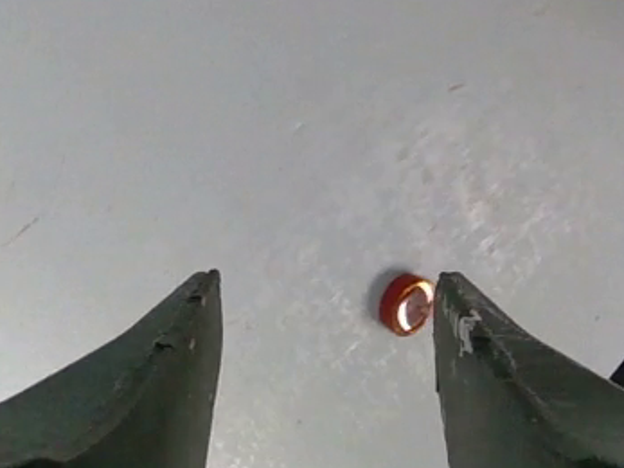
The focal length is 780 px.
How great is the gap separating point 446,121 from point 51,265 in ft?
0.54

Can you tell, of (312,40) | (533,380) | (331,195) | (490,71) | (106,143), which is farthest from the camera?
(490,71)

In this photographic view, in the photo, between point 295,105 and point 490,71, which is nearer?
point 295,105

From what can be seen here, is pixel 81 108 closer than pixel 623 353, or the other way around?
pixel 81 108

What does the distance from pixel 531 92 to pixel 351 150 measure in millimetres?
102

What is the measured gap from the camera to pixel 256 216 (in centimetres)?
26.9

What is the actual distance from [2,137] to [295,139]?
9.7 cm

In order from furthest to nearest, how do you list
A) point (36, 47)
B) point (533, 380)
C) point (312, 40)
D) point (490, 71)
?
point (490, 71) → point (312, 40) → point (36, 47) → point (533, 380)

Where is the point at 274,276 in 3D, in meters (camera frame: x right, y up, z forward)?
(-0.013, -0.015, 0.283)

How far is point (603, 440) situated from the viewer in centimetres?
7.0

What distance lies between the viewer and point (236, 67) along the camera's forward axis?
24.5cm

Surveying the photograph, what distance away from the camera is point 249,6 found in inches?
9.49

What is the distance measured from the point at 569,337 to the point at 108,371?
365 mm

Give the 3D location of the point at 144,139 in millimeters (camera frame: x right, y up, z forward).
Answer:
(-50, 29, 235)

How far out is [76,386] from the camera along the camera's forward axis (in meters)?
0.09

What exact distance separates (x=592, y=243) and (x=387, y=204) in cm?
15.6

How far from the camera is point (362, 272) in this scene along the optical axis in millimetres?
308

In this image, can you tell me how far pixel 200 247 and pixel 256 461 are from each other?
0.320ft

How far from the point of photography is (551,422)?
7.7 centimetres

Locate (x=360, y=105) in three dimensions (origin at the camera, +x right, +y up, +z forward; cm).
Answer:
(1.8, 4.7, 28.1)

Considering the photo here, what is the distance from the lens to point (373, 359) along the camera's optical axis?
0.33 metres

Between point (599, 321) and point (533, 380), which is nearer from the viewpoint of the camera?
point (533, 380)

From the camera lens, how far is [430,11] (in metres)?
0.29
